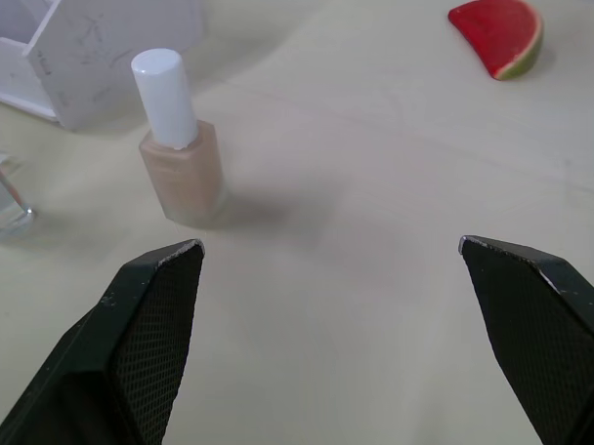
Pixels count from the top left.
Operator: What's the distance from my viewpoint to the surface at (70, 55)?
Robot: Looks like 28.5 cm.
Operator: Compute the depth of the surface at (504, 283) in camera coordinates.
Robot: About 8.2 cm.
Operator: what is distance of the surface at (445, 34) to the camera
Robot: The depth is 42.9 cm.
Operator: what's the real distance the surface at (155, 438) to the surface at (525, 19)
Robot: Close to 47.0 cm.
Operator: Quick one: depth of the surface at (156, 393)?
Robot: The camera is 6.9 cm from the surface at (156, 393).
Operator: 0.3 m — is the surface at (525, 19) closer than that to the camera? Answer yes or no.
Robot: No
